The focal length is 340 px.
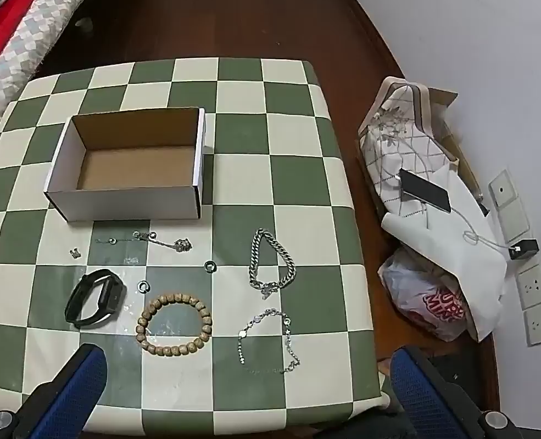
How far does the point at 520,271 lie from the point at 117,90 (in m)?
0.958

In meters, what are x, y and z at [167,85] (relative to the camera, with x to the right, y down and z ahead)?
(-0.165, -0.223, 0.510)

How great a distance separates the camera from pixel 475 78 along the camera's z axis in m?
0.812

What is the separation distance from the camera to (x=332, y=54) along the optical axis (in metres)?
1.355

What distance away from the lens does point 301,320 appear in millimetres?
363

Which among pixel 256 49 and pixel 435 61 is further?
pixel 256 49

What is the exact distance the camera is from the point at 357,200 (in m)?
1.001

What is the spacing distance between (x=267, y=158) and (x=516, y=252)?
24.48 inches

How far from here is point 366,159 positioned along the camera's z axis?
0.866 meters

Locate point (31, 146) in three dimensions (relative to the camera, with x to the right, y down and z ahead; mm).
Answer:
(-371, -124, 428)

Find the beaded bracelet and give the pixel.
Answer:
(175, 324)

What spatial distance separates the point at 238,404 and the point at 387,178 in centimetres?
66.2

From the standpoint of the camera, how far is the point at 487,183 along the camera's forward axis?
810 mm

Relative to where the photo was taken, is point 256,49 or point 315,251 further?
point 256,49

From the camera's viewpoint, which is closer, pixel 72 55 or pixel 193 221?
pixel 193 221

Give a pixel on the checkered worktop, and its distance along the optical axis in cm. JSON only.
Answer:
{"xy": [294, 185], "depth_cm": 44.5}

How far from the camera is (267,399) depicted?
31.8 centimetres

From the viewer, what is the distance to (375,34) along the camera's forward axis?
4.578 feet

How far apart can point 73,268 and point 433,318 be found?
74.2 centimetres
